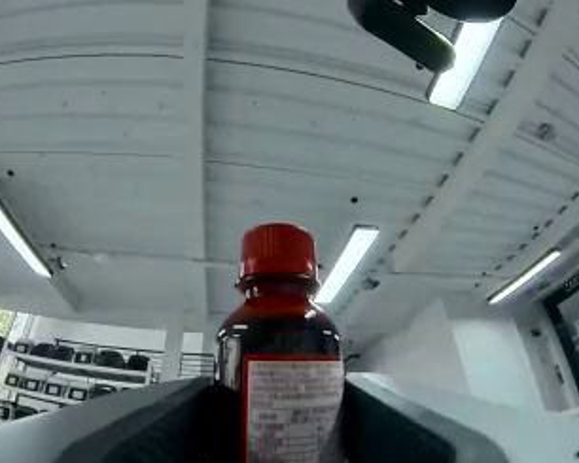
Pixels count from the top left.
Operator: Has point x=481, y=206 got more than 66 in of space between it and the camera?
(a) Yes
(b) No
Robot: a
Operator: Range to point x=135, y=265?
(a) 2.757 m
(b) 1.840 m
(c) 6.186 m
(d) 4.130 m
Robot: a
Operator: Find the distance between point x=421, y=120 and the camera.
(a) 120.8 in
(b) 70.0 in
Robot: b
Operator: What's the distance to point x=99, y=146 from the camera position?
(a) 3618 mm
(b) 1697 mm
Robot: b
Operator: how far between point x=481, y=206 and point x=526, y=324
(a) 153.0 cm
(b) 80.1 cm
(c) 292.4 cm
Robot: c
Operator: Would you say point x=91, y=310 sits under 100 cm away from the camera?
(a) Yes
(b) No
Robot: b
